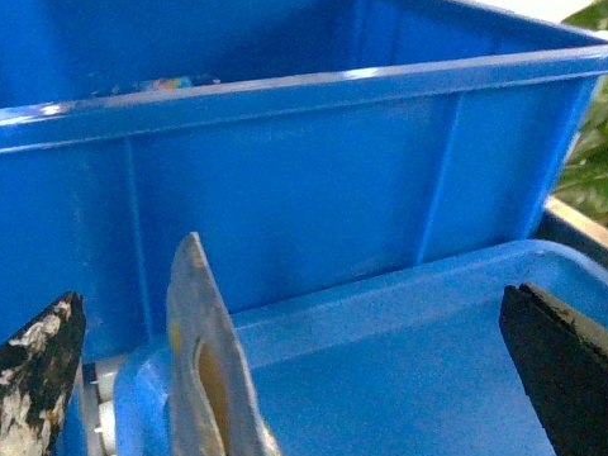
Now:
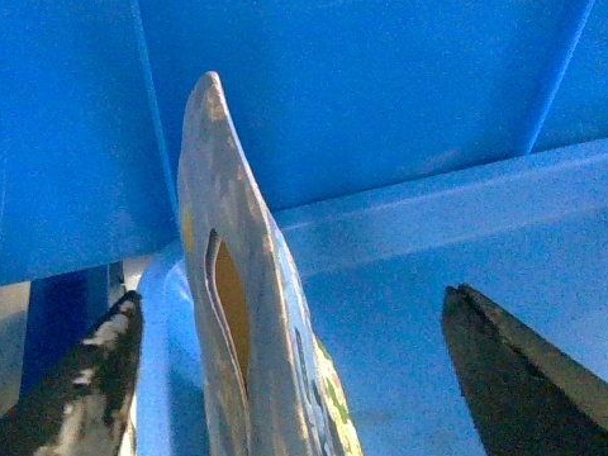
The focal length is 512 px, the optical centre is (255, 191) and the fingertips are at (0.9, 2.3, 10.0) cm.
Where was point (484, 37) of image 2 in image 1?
[377, 186]
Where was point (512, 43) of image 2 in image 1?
[397, 189]
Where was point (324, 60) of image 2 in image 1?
[265, 207]
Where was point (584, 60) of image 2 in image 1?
[451, 196]
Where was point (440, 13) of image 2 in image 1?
[346, 172]
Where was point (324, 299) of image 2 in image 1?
[268, 386]
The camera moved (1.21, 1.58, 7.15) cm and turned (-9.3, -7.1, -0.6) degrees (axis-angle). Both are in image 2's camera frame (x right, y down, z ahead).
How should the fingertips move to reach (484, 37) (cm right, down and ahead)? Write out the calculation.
Match in image 1: (377, 186)
Lens distortion: small
Without the rotation = (377, 186) rotated by (9.3, 7.1, 0.6) degrees = (450, 102)
Disparity in y = 102 - 37 = 65 px
Pixels from centre = 102 - 191 = -89 px
Depth = (focal length * move down - pixels from centre * move ahead) / disparity = (512 * 1.58 - (-89) * 7.15) / 65 = (808.96 - (-636.35)) / 65 = 1445.31 / 65 = 22.2 cm
Right of the camera = (x - centre x) * depth / focal length = (484 - 255) * 22.2 / 512 = 9.9 cm
Down from the camera = (y - centre y) * depth / focal length = (37 - 191) * 22.2 / 512 = -6.7 cm
From the fingertips = (right, down, depth) - fingertips = (9.9, -6.7, 22.2) - (0.9, 2.3, 10.0) = (9.0, -9.0, 12.2) cm
If I closed now, would that point be between the fingertips? no
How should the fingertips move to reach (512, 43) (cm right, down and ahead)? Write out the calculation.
Match in image 1: (397, 189)
Lens distortion: small
Without the rotation = (397, 189) rotated by (9.3, 7.1, 0.6) degrees = (471, 105)
Disparity in y = 105 - 43 = 62 px
Pixels from centre = 105 - 191 = -86 px
Depth = (focal length * move down - pixels from centre * move ahead) / disparity = (512 * 1.58 - (-86) * 7.15) / 62 = (808.96 - (-614.9)) / 62 = 1423.86 / 62 = 23.0 cm
Right of the camera = (x - centre x) * depth / focal length = (512 - 255) * 23.0 / 512 = 11.5 cm
Down from the camera = (y - centre y) * depth / focal length = (43 - 191) * 23.0 / 512 = -6.6 cm
From the fingertips = (right, down, depth) - fingertips = (11.5, -6.6, 23.0) - (0.9, 2.3, 10.0) = (10.6, -8.9, 13.0) cm
If I closed now, would that point be between the fingertips? no
